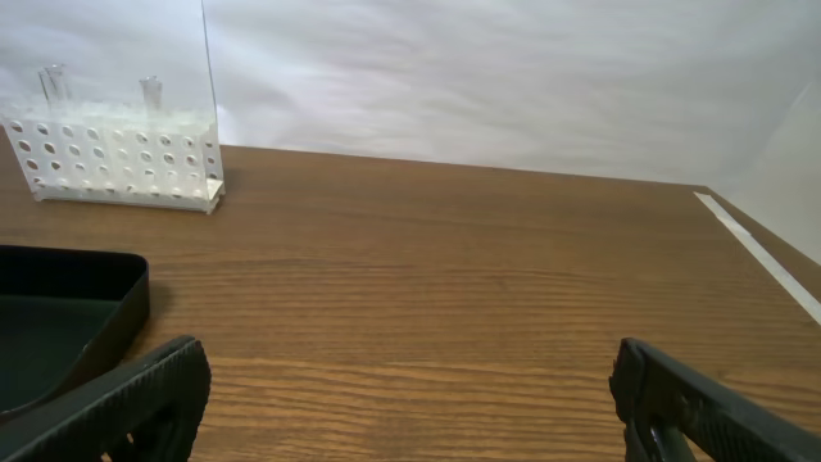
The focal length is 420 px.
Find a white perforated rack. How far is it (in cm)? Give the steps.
Location: (100, 154)
Endpoints: (109, 202), (116, 107)
Apparent size = sqrt((116 - 109)**2 + (202 - 107)**2) = 95 px
Physical size ~ 9.7 cm
Distance = focal length * physical size / apparent size = 420 * 9.7 / 95 = 42.9 cm
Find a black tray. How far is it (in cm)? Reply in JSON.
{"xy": [72, 290], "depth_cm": 31.9}
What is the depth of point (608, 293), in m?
0.415
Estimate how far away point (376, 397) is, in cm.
28.5
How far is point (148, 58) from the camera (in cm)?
53.6
